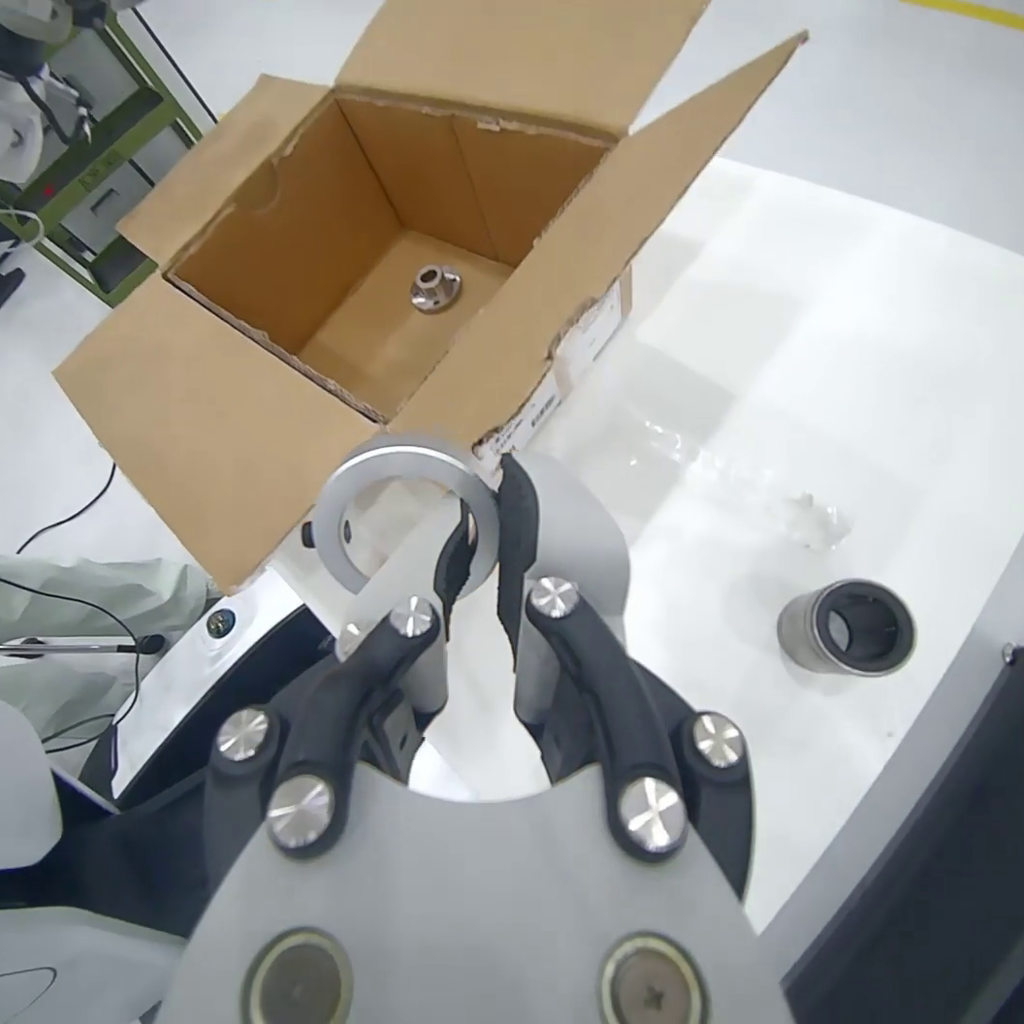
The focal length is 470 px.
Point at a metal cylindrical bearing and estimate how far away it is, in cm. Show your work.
Location: (853, 627)
Edges: (846, 580), (846, 673)
Apparent span = 673 - 580 = 93 px
Physical span ≈ 4.9 cm
Depth = focal length · physical span / apparent span = 470 · 4.9 / 93 = 24.8 cm
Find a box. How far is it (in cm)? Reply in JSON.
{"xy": [469, 140], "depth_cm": 35.0}
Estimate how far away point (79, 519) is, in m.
1.432
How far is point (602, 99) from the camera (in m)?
0.278
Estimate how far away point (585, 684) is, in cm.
7.4
